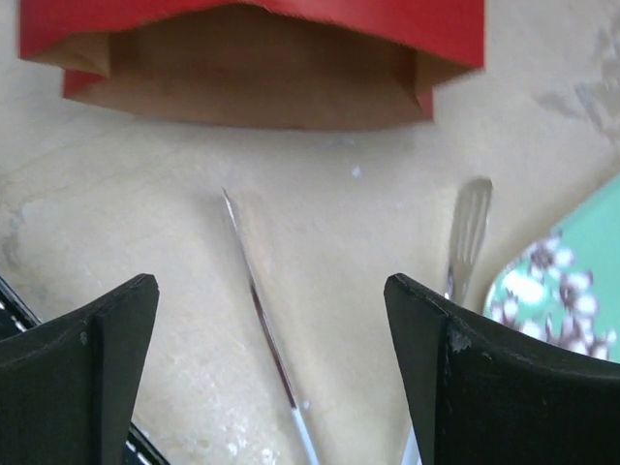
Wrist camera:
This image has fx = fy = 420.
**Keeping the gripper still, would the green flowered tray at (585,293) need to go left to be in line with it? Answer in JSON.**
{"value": true}

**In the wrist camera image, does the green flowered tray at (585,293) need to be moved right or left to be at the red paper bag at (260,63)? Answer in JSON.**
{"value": "left"}

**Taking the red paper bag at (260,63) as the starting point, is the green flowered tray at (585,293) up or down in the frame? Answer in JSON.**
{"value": "down"}

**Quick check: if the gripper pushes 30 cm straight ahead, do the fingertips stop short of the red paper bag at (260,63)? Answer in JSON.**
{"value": false}

